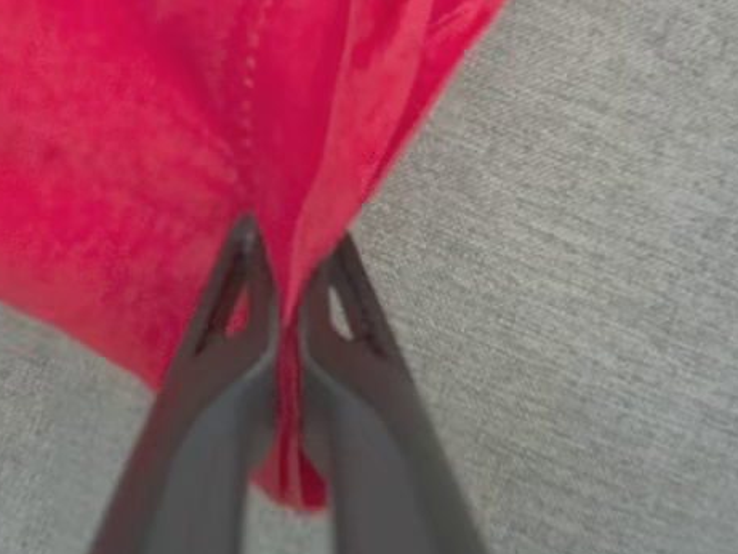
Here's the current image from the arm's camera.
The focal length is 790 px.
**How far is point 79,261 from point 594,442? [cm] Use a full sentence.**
Between point 79,261 and point 594,442, the distance is 9.5 cm.

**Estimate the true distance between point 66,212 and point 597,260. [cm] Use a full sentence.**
The distance from point 66,212 to point 597,260 is 9.2 cm.

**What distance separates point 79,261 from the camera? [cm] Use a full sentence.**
From the viewpoint of this photo, point 79,261 is 13.2 cm away.

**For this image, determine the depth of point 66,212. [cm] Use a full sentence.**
Point 66,212 appears at a camera distance of 12.9 cm.

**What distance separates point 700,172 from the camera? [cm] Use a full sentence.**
The distance between the lens and point 700,172 is 14.4 cm.

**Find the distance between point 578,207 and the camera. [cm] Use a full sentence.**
The range from the camera to point 578,207 is 14.3 cm.

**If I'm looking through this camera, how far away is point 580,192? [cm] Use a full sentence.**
Point 580,192 is at a depth of 14.3 cm.

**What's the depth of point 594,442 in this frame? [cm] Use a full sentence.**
Looking through the camera, point 594,442 is about 14.9 cm away.

